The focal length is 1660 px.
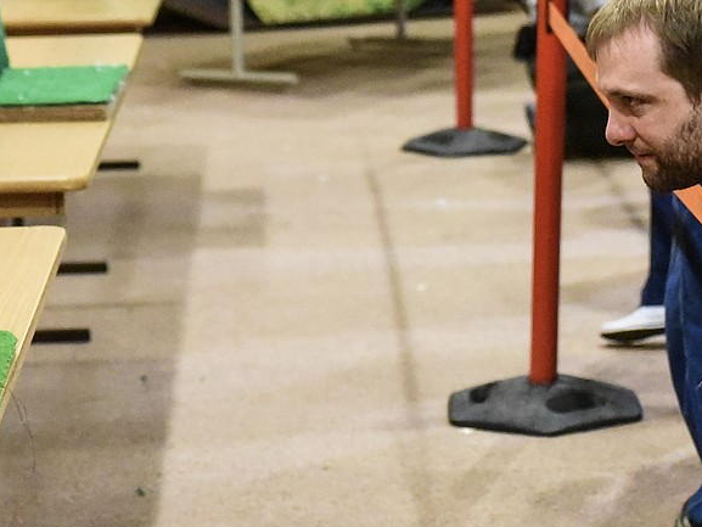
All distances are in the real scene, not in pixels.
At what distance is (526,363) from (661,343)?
420 millimetres

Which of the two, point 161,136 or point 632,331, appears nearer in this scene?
point 632,331

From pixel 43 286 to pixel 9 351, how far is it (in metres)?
0.30

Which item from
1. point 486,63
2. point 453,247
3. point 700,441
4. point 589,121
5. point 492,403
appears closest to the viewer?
point 700,441

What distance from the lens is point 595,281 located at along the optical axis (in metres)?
5.08

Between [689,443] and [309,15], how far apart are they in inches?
224

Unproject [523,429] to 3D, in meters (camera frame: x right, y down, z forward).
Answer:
(0.40, 0.39, 3.88)

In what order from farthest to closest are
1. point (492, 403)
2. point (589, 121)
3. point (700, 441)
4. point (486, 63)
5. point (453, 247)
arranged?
point (486, 63), point (589, 121), point (453, 247), point (492, 403), point (700, 441)

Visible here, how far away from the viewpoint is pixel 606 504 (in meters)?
3.51

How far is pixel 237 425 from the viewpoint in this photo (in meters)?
4.01

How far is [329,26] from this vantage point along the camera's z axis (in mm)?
9373

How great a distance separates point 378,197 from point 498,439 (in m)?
2.31

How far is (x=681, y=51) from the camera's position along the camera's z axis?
2.02 m

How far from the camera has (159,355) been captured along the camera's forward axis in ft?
14.8

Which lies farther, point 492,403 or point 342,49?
point 342,49

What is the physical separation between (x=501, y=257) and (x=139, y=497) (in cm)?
201

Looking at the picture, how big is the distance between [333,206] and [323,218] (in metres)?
0.16

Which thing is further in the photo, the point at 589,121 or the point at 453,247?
the point at 589,121

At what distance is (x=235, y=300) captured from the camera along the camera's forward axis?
196 inches

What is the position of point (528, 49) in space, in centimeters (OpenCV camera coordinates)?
(62, -75, 584)

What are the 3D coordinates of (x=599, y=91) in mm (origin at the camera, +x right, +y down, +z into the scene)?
(318, -220, 2138)

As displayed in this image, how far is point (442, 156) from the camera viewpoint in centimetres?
665

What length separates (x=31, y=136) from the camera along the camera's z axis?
3426 millimetres
